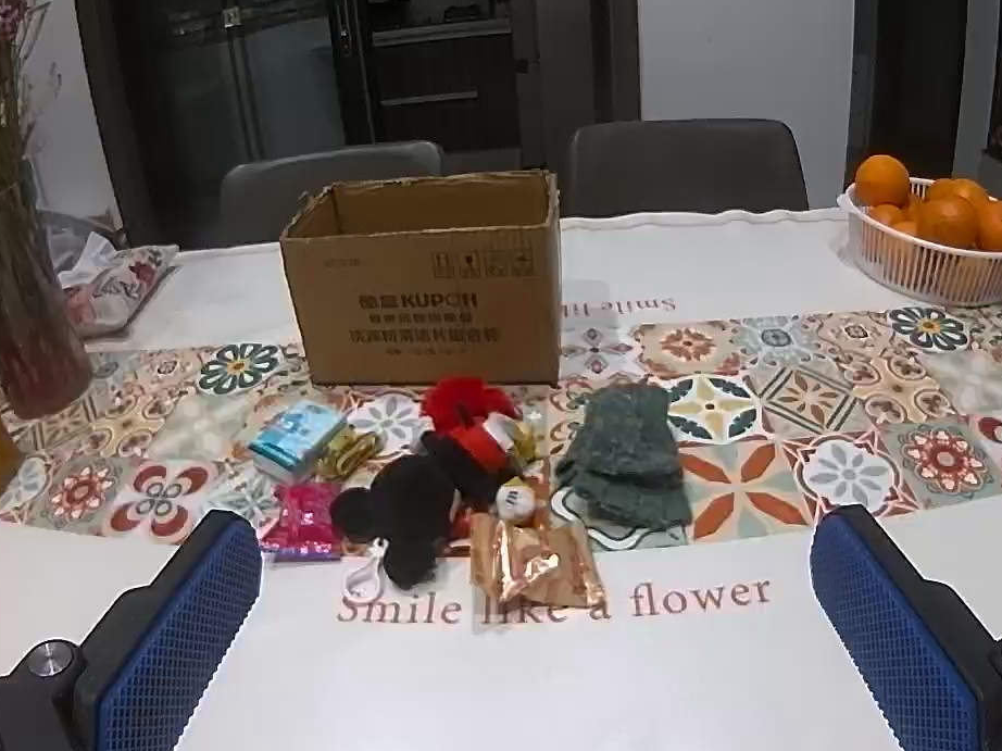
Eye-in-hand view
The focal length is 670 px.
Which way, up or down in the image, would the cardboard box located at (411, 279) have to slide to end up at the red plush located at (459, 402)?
down

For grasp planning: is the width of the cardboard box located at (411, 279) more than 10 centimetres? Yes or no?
yes

